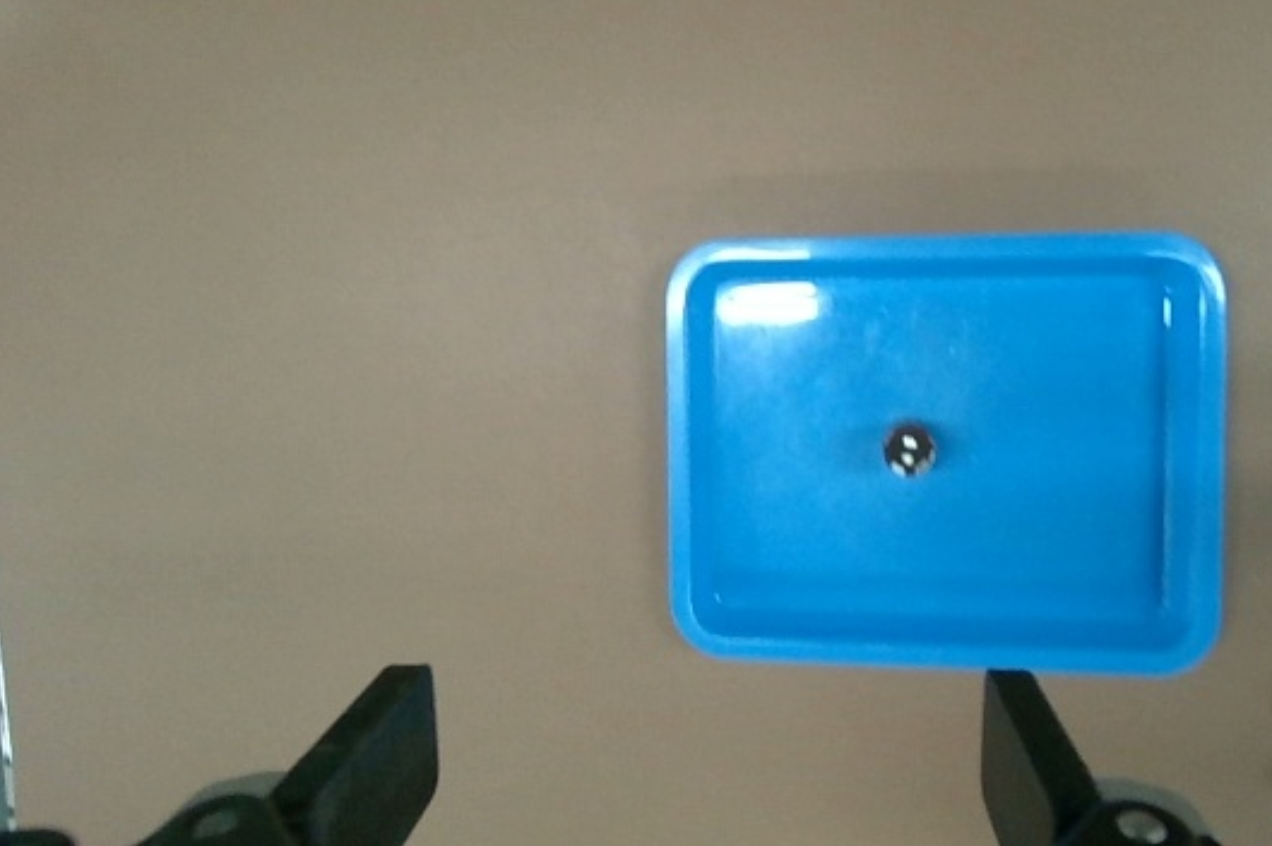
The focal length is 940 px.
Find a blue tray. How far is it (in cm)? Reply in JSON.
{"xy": [710, 479], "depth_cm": 61.3}
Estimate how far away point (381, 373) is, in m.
0.645
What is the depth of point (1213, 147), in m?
0.567
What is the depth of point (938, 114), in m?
0.587
